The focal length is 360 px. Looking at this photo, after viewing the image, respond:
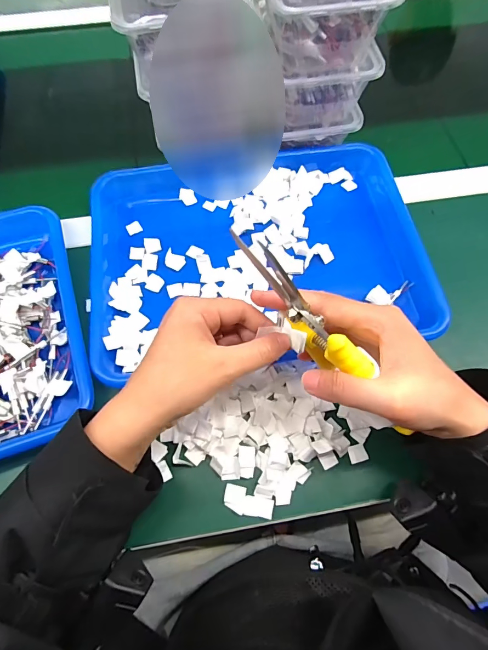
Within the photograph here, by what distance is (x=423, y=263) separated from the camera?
0.36 m

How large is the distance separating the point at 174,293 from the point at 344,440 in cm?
21.4

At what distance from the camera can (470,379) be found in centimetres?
26.4

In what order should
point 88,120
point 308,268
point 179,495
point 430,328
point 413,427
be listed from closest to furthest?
point 413,427 → point 179,495 → point 430,328 → point 308,268 → point 88,120

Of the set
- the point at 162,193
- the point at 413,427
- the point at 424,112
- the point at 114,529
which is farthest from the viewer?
the point at 424,112

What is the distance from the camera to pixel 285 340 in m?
0.26

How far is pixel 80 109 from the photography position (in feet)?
1.62

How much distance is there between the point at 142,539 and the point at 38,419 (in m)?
0.13

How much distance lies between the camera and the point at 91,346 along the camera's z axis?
0.33m

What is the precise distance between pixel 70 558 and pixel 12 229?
33.1 cm

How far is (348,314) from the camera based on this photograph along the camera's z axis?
0.24 meters

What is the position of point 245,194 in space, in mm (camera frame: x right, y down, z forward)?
(2, -149, 416)

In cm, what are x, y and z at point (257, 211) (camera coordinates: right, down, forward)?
(1.5, -12.8, 40.9)

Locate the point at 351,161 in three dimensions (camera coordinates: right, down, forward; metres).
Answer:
(0.126, -0.191, 0.427)

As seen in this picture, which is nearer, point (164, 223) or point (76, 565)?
point (76, 565)

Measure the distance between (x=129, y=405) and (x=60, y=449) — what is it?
0.05m

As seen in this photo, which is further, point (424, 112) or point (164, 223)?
point (424, 112)

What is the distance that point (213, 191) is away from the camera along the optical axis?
418mm

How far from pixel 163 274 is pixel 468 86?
1.19 meters

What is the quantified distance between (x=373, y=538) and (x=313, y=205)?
392 mm

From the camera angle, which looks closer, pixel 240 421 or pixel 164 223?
pixel 240 421

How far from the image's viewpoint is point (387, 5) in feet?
0.98

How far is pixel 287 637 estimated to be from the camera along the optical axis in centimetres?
32.0
